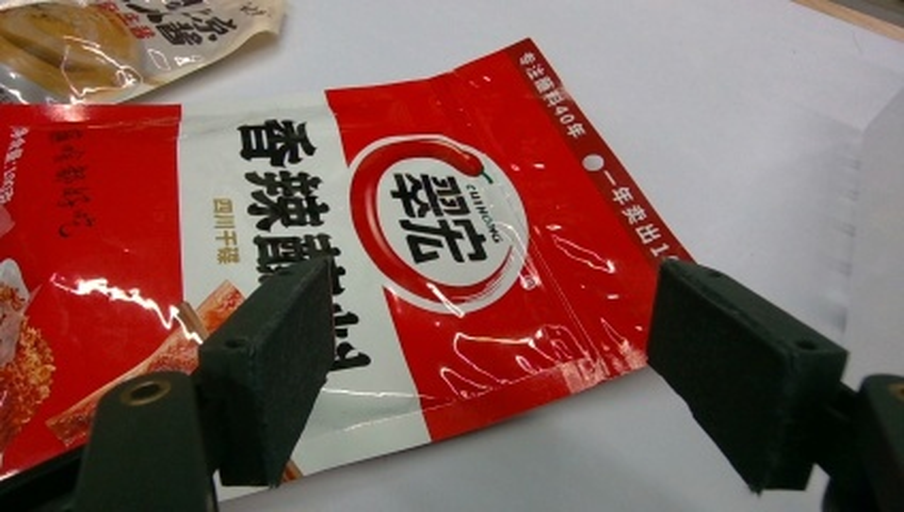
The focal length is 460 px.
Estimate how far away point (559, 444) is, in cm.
13.4
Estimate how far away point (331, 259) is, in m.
0.154
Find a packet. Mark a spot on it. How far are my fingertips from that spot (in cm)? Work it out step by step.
Where the fingertips would meet: at (487, 282), depth: about 11.2 cm
Packet: at (446, 178), depth: about 18.3 cm
Forward = object depth - fingertip depth = 18.3 - 11.2 = 7.1 cm
Right of the fingertips: about -1.1 cm
Down from the fingertips: about -3.7 cm
Total distance = sqrt(forward^2 + right^2 + down^2) = sqrt(7.1^2 + (-1.1)^2 + (-3.7)^2) = 8.1 cm
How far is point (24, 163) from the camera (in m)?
0.149
